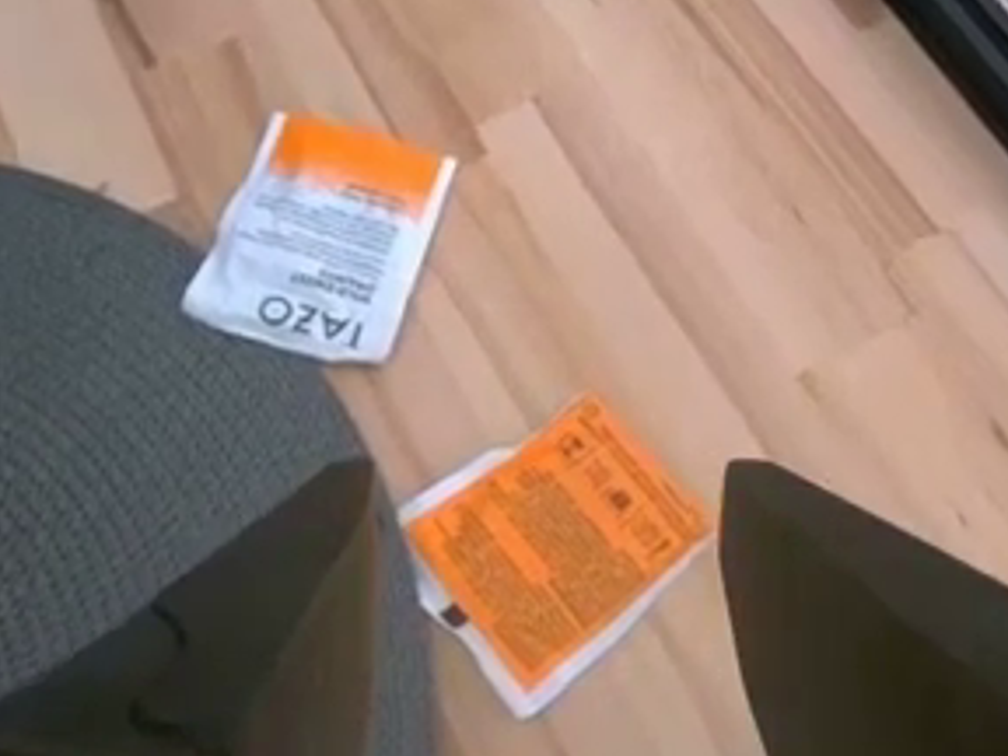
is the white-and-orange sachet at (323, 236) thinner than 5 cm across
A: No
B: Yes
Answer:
A
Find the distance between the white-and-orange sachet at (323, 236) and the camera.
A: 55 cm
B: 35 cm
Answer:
B
